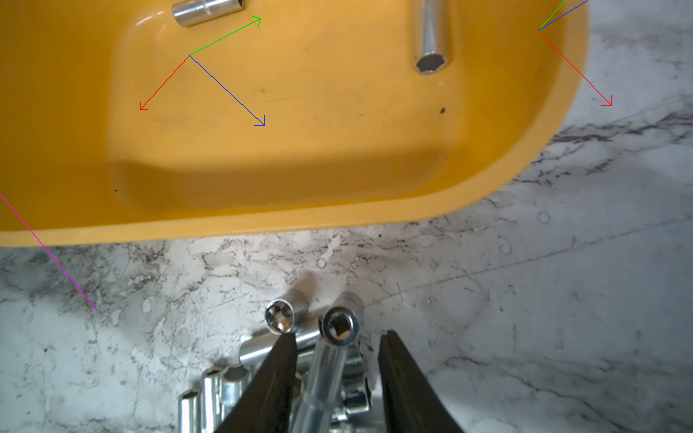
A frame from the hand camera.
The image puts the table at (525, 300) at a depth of 11.5cm.
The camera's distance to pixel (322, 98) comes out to 14.4cm.
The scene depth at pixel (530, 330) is 11.4cm.
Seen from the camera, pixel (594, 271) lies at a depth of 11.1cm.
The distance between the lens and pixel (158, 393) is 14.7cm.
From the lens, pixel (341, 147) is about 13.9cm away.
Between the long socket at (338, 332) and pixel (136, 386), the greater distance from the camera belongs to pixel (136, 386).
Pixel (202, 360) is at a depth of 14.4cm.
